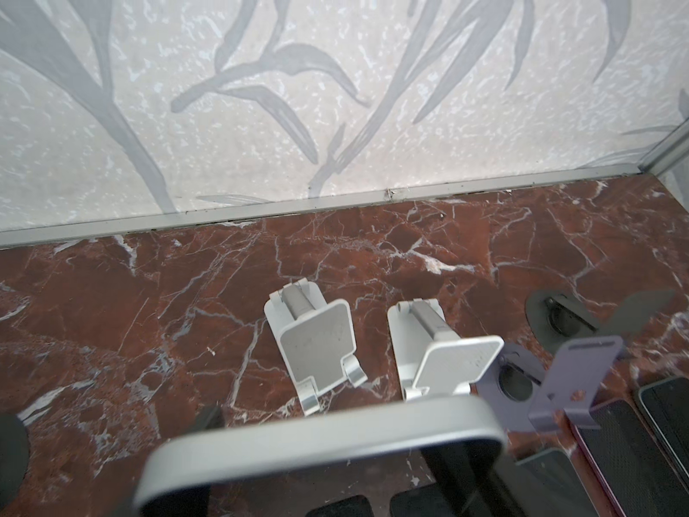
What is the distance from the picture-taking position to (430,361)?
0.238 meters

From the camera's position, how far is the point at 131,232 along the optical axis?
1.189 feet

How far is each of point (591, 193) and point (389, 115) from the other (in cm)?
35.6

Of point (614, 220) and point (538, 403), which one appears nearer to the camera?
point (538, 403)

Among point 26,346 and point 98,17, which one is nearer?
point 98,17

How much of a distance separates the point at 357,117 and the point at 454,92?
0.393 ft

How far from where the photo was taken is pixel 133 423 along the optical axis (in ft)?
0.880

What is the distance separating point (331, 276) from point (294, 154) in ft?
0.510

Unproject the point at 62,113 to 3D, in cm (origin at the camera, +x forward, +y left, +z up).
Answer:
(27.5, 27.6, 13.3)

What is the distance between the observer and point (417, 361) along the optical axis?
312 millimetres

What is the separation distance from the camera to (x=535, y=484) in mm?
65

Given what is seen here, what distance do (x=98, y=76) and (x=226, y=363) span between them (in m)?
0.281

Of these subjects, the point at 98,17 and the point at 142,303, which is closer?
the point at 98,17

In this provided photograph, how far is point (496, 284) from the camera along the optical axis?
37.4cm

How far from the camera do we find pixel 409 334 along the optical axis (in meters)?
0.324

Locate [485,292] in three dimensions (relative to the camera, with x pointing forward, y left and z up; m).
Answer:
(0.367, -0.175, -0.040)

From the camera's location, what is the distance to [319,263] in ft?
1.198

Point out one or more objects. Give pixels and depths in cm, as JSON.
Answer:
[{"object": "phone stand", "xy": [313, 345], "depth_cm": 24.7}]
